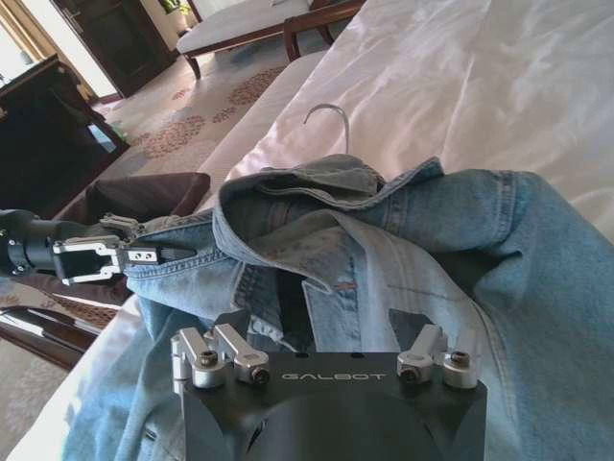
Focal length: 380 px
Of the pair the spot at pixel [449, 108] and the spot at pixel [27, 24], the one farther out is the spot at pixel [27, 24].
The depth of the spot at pixel [106, 157] is 121.1 in.
From the viewpoint of this photo, the spot at pixel [497, 29] is 31.8 in away.
Of the spot at pixel [573, 20] and the spot at pixel [454, 382], the one nearer the lens is the spot at pixel [454, 382].
distance from the spot at pixel [27, 24] to the spot at pixel [497, 29] is roughly 192.5 in
The spot at pixel [311, 87] sits 38.4 in from the camera.
The spot at pixel [449, 108] and the spot at pixel [454, 382] sit about 25.8 in from each other.
